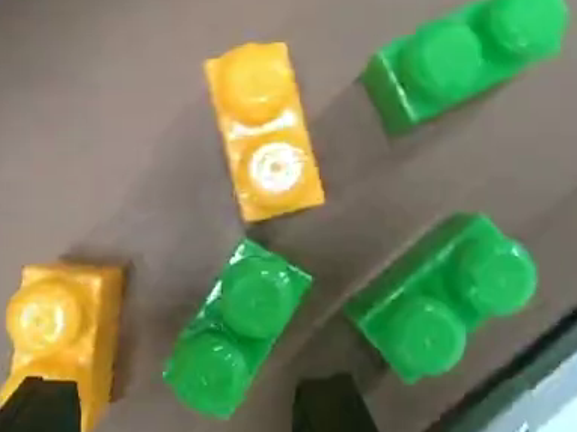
Question: Is it point (333, 307) or point (461, 345) that's farther from the camera?
Answer: point (333, 307)

Question: Give the depth of point (15, 217) relative to the camera. Use inches. Round it. Don't use digits.
Answer: ten inches

Question: For my depth test, please say which of point (305, 283) and point (381, 18) is the farther object.
Answer: point (381, 18)

Question: From the camera, how far is point (116, 285)? Use inches. Round it. Don't use digits.
Answer: nine inches

Question: Camera-to-point (163, 185) range? Use inches. Round it. Don't use digits.
Answer: ten inches

Question: Give the 3D distance separating point (333, 307) and point (163, 185). Use inches. Round it. Don't use digits.
Answer: four inches

Question: Kindly provide the distance between point (381, 18) and point (461, 345). Use inches. Round it. Don't use digits.
Answer: six inches

